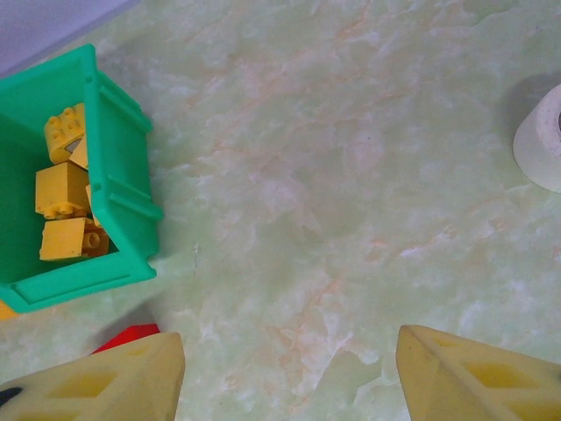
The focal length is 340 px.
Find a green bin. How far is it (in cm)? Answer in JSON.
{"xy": [119, 176], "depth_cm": 25.2}
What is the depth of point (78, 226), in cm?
27.1
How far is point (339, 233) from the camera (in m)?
0.26
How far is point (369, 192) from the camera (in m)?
0.26
